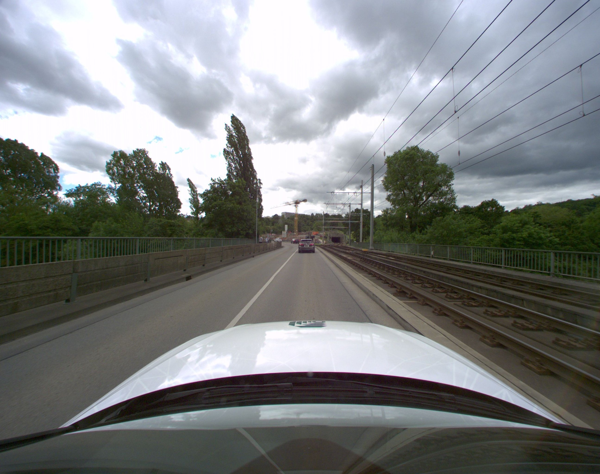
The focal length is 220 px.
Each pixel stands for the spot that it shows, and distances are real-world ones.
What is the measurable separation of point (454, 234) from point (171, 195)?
55307 millimetres

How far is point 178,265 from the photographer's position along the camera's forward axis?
8241 mm

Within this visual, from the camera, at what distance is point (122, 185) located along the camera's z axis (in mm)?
42291

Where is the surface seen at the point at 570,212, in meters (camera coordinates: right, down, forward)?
(54.35, -4.73, 45.90)

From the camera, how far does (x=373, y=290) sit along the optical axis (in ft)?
19.2

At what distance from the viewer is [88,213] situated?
140 feet

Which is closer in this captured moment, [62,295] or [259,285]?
[62,295]

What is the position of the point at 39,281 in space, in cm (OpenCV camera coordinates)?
(-462, 79, 393)

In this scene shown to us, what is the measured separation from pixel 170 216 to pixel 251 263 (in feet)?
143

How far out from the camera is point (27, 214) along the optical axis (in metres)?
39.4

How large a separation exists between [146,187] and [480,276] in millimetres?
53922

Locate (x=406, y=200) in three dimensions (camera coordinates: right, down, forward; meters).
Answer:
(24.82, -8.38, 54.26)

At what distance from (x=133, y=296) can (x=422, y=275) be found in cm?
917

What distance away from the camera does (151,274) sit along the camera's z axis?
267 inches

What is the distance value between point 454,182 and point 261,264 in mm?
53873

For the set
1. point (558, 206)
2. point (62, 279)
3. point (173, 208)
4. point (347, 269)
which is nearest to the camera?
point (62, 279)

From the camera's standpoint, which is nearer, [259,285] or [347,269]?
[259,285]

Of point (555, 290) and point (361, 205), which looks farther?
point (361, 205)

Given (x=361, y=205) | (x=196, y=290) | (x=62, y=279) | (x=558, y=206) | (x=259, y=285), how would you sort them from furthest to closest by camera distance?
(x=558, y=206), (x=361, y=205), (x=259, y=285), (x=196, y=290), (x=62, y=279)

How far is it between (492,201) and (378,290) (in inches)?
2270

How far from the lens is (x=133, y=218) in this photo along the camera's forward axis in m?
39.7

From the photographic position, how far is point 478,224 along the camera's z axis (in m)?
39.4

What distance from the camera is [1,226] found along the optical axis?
1496 inches
